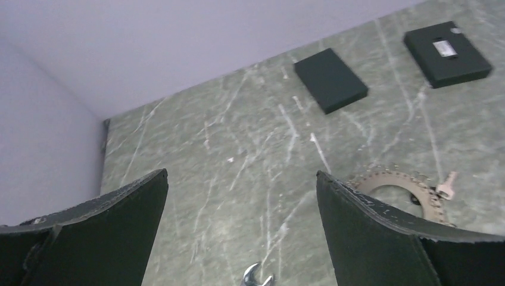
How much left-right adjustment before the fingers are lined up with the silver key at (446, 185) (millimetres)? Number only. Count right as positive.
Answer:
323
Along the direction of approach, how far does the silver key at (446, 185) lie ahead of the tips (millimetres)? Number only.
Answer:
134
